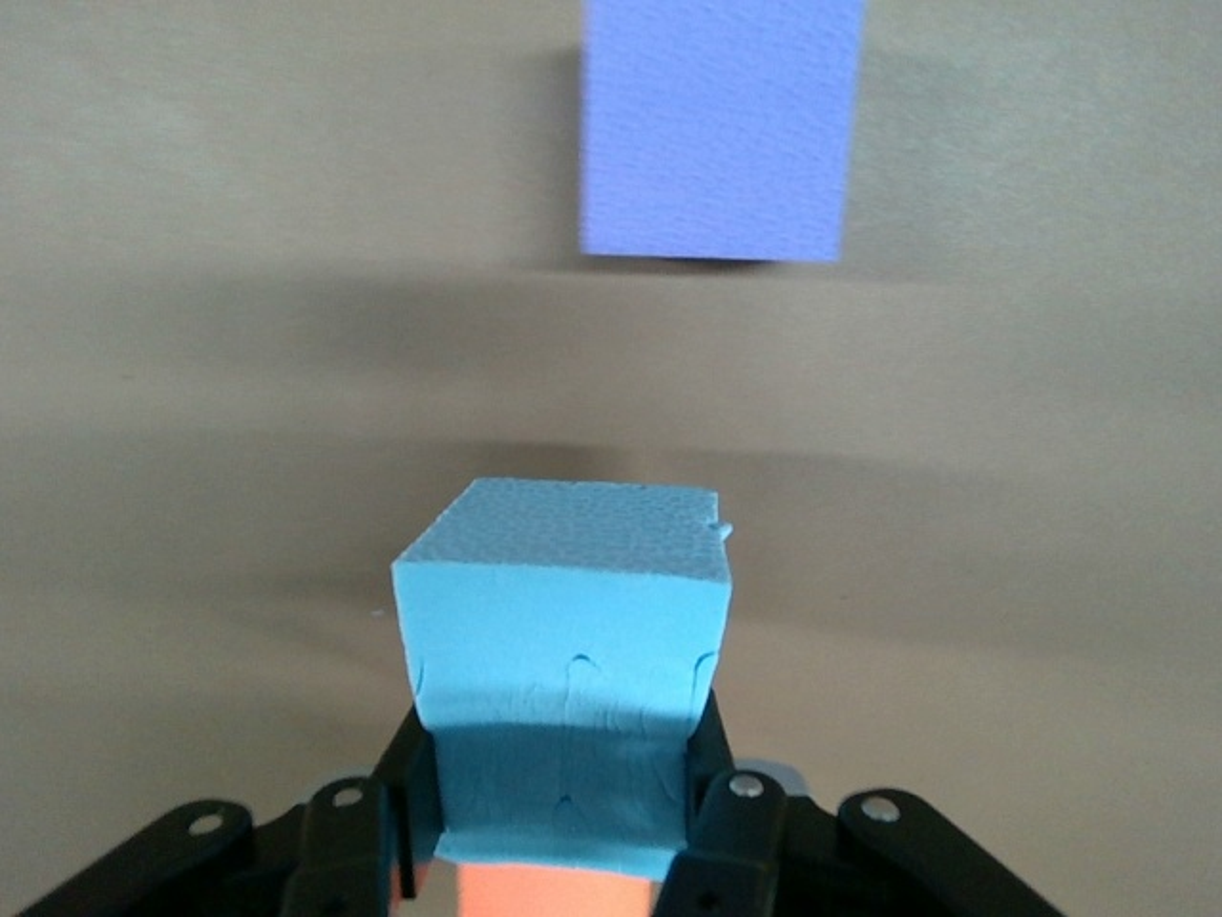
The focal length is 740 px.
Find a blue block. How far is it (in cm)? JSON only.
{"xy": [718, 104], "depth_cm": 15.6}
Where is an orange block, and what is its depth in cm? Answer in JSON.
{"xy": [489, 889], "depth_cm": 19.8}
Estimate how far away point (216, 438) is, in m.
0.254
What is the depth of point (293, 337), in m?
0.240
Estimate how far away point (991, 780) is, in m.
0.272
